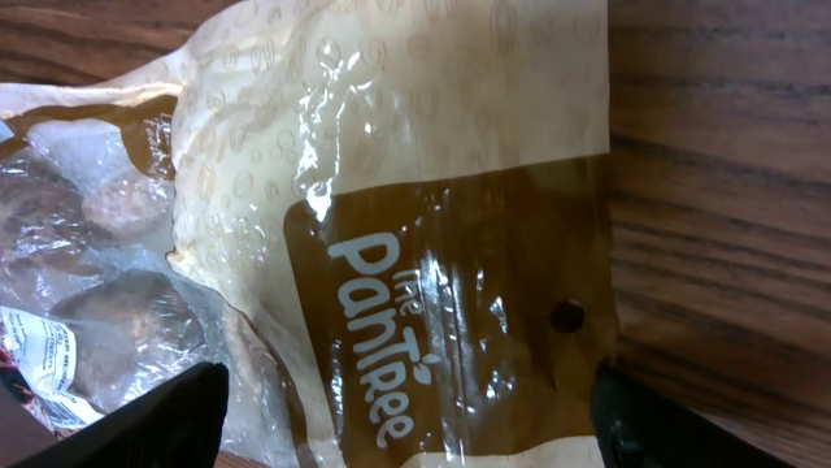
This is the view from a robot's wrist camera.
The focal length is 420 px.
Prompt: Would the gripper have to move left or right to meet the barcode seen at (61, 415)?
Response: Left.

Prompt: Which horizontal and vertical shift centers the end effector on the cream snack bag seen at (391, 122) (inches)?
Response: Left: 0.1 in; up: 2.3 in.

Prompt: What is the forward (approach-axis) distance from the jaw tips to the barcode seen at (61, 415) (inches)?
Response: 1.3 in.

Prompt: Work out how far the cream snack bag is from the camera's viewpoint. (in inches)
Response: 2.9 in.

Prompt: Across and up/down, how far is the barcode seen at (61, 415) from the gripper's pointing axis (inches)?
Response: Left: 4.8 in; down: 1.9 in.

